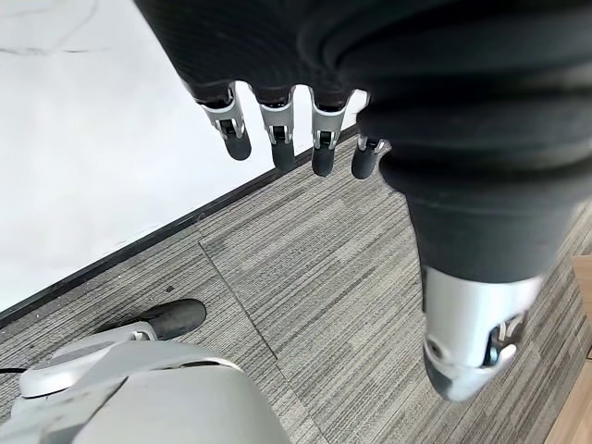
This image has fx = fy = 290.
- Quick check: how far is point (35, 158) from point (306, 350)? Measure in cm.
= 54.9
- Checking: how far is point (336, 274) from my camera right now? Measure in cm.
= 69.3
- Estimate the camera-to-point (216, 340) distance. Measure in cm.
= 56.6
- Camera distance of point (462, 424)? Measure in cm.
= 79.2
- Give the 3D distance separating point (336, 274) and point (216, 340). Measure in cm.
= 30.1
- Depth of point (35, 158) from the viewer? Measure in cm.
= 29.6
